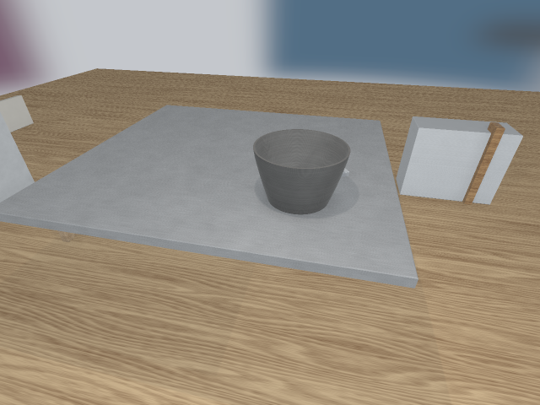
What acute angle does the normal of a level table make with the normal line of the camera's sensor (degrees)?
56
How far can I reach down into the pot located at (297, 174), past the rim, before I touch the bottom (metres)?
0.142
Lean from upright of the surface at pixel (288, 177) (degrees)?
11
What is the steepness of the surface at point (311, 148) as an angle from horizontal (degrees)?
77
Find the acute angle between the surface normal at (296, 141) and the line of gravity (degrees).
78
